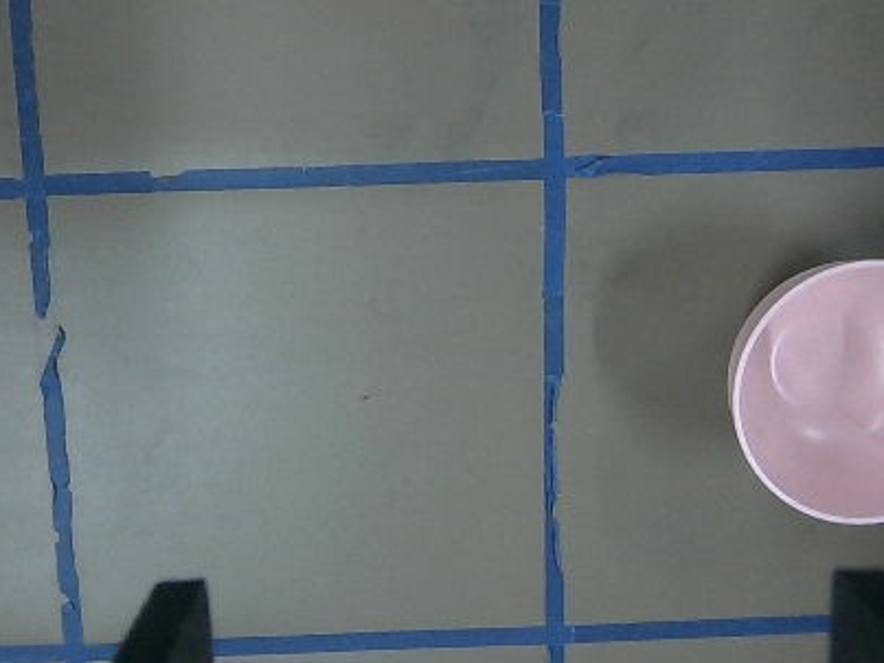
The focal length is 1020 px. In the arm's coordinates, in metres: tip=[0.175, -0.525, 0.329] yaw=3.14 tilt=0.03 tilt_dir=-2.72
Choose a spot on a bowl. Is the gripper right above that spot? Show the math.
Bowl: pixel (867, 391)
Where the gripper would land: (452, 290)
Error right in the picture ≈ 0.199 m
Error up in the picture ≈ -0.055 m
Picture right, in the arm's axes = (cos(yaw), sin(yaw)) = (cos(3.14), sin(3.14)) = (-1.000, 0.002)
Picture up, in the arm's axes = (-sin(yaw), cos(yaw)) = (-0.002, -1.000)
Move = error right × picture right + error up × picture up = 0.199 × (-1.000, 0.002) + (-0.055) × (-0.002, -1.000) = (-0.199, 0.055) m
Target = tip + move = (0.175, -0.525) + (-0.199, 0.055) = (-0.024, -0.470) m
Length of the move = √((-0.199)² + 0.055²) = 0.206 m
Lined up (within 0.02 m)? 0.206 ≥ 0.02, so no
